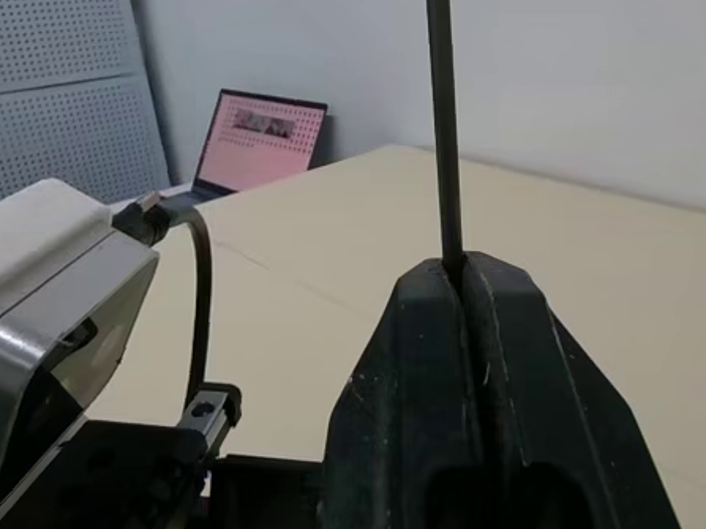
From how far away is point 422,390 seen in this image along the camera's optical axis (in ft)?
0.210

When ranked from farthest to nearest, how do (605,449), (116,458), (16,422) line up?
(116,458) → (16,422) → (605,449)

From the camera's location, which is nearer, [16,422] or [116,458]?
[16,422]

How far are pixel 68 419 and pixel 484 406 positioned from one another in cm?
10.5

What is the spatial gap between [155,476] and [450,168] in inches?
4.06

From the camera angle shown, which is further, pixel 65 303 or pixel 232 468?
pixel 232 468

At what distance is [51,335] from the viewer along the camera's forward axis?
105 millimetres

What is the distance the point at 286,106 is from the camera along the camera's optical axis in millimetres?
1030

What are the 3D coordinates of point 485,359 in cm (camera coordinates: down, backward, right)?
(1.1, -7.2, 1.5)

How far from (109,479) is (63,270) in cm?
5.4

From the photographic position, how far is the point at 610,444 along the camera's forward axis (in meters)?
0.061

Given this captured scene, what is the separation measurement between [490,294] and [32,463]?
9.9cm

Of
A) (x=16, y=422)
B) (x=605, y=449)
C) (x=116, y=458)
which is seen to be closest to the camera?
(x=605, y=449)

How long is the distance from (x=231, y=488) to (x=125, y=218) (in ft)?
0.256

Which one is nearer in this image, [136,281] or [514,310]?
[514,310]

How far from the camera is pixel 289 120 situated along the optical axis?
1024 mm

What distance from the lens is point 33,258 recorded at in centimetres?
11.3

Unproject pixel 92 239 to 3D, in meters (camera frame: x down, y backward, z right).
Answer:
(-0.005, -0.126, -0.052)

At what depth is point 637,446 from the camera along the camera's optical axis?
6.1cm

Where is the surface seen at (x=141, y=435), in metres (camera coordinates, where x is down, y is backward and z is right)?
(0.042, -0.158, -0.052)

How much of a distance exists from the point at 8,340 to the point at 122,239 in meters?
0.036

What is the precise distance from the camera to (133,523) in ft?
0.441

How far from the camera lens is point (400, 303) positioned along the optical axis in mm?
76
